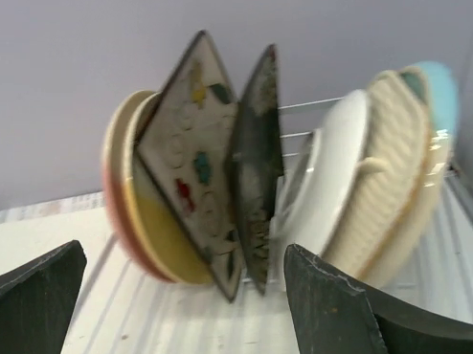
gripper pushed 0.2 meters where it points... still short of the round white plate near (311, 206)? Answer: no
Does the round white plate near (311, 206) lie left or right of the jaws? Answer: right
